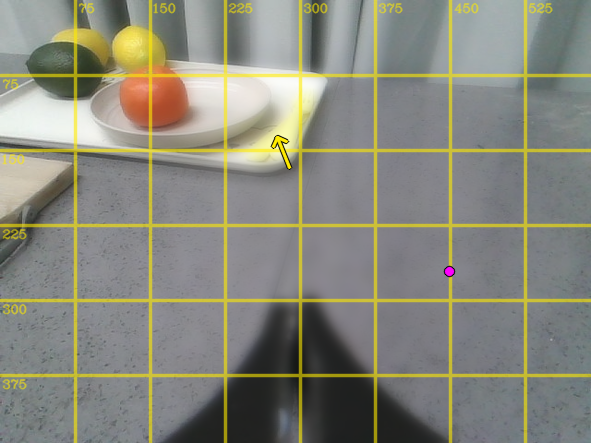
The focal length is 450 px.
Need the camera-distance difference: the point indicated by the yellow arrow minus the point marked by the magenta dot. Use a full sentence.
The depth gap between the point marked by the magenta dot and the farther point indicated by the yellow arrow is 15.2 centimeters.
